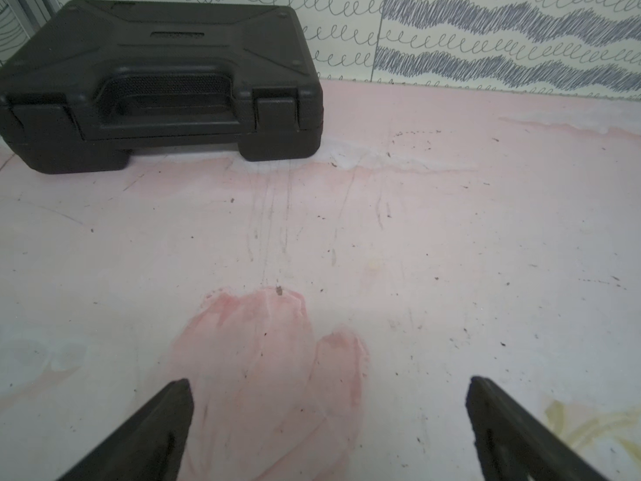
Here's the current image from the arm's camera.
What's the range from the camera to the spot at pixel x=319, y=333?

17.7 centimetres

What's the range from the camera to the spot at pixel x=276, y=141?

24.7 centimetres

What's the range from the camera to the spot at pixel x=85, y=474?

6.4 centimetres

What's the range from the camera to the spot at pixel x=544, y=90?

39.6 centimetres

What's the range from the camera to the spot at pixel x=23, y=475?

13.6 centimetres

What's the range from the camera to the spot at pixel x=486, y=169?

27.8 centimetres

